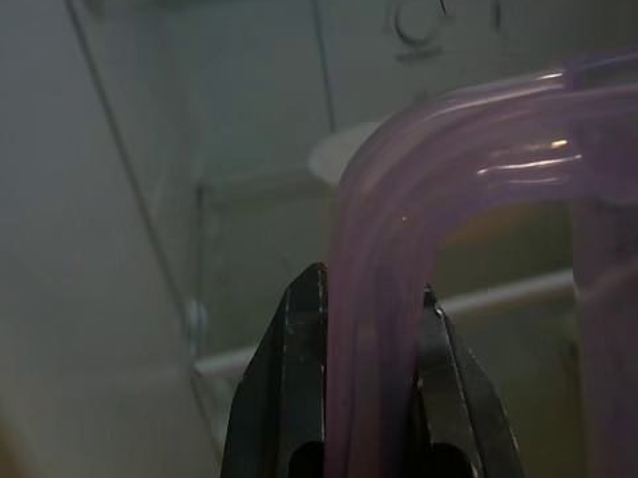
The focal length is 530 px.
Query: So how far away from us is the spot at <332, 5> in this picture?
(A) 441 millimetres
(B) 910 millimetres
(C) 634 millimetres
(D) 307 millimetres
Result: A
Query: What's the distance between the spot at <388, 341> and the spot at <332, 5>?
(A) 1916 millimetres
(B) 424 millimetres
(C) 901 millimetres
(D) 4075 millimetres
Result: B
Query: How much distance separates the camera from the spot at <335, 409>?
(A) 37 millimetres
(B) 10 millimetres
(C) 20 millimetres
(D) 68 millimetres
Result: D
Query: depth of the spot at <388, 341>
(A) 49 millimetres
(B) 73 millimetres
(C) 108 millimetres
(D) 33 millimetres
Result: B
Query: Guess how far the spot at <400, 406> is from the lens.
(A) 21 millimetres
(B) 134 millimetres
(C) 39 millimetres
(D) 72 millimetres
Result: D
